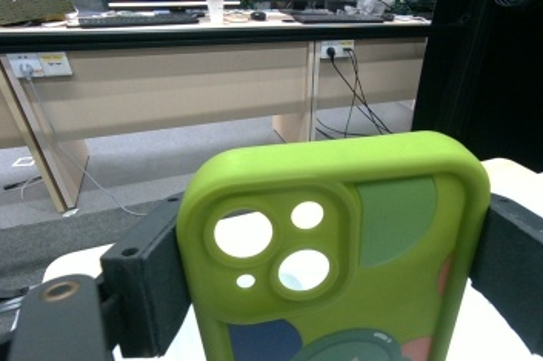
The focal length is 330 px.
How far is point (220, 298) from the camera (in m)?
0.078
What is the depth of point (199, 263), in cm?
7.4
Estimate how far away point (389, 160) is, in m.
0.071
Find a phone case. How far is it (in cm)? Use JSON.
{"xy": [328, 226], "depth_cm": 7.4}
